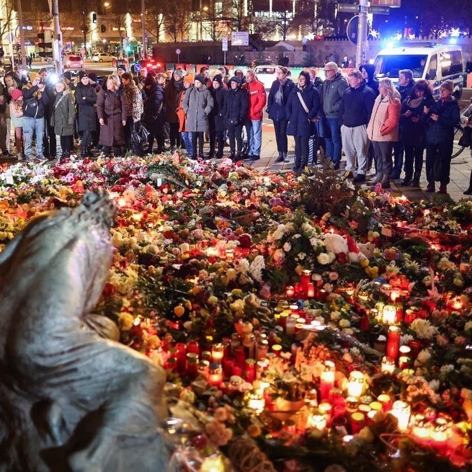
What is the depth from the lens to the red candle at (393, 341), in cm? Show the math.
Edge pixels: (394, 325), (391, 361)
Physical size across the line of sight ≈ 26.9 cm
Size in the image = √((394 − 391)² + (361 − 325)²) = 36 px
Focal length ≈ 590 px
Distance from the camera = focal length × physical size / size in the image = 590 × 26.9 / 36 = 440.9 cm
